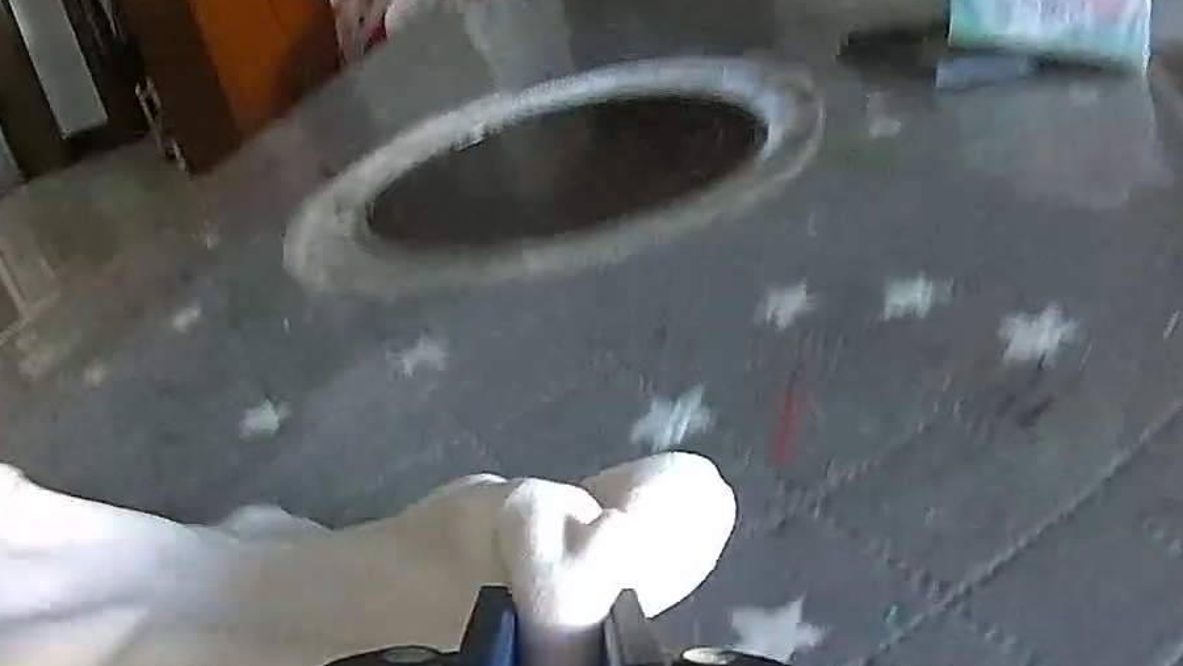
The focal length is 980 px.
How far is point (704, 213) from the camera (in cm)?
42.8
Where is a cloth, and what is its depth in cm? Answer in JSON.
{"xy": [68, 566], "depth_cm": 22.8}
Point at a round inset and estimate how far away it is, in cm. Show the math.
Position in the image: (587, 168)
Edge pixels: (285, 245), (820, 111)
Size in the image = √((820 - 285)² + (245 - 111)²) = 552 px
True size ≈ 30.8 cm
Distance = focal length · true size / size in the image = 980 · 30.8 / 552 = 54.7 cm
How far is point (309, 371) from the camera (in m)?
0.40
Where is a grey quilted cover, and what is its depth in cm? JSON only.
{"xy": [1031, 418], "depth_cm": 25.8}
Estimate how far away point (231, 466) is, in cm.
34.8
